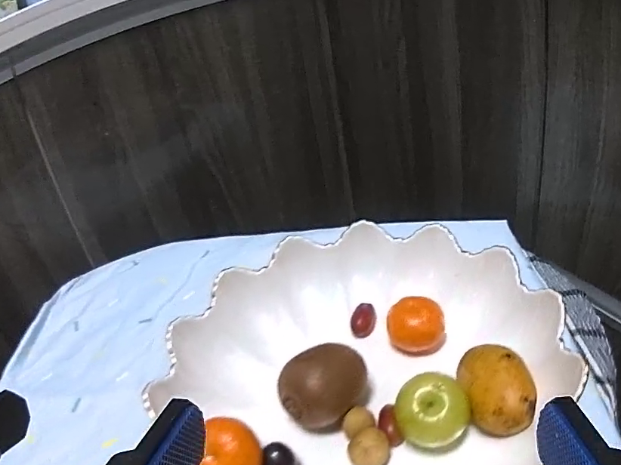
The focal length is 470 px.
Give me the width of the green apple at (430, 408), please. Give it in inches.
A grasp on the green apple at (430, 408) requires a jaw opening of about 1.9 in.
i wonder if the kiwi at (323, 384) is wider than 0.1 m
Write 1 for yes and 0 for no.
0
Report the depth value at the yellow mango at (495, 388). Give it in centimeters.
From where the picture was taken, the yellow mango at (495, 388) is about 27.8 cm away.
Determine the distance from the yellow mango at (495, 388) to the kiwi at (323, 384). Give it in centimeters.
Going straight from the yellow mango at (495, 388) to the kiwi at (323, 384) covers 10.9 cm.
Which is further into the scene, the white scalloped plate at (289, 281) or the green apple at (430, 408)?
Ranking the white scalloped plate at (289, 281) and the green apple at (430, 408) by depth, the farther comes out as the white scalloped plate.
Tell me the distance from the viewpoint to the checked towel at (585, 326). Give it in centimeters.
Measured from the camera, the checked towel at (585, 326) is 36.9 cm away.
